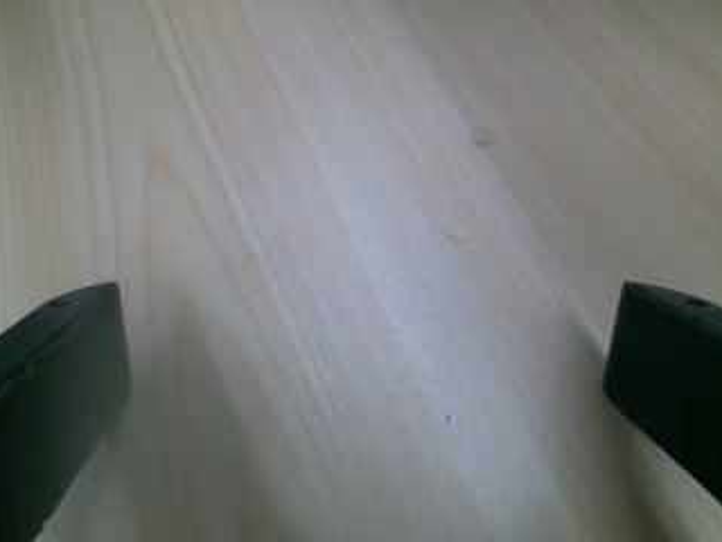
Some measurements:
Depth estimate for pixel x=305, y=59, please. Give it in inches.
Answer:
5.4
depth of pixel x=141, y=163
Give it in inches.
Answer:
4.6
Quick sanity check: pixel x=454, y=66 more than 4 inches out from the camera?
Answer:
Yes
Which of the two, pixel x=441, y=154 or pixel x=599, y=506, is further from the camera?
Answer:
pixel x=441, y=154
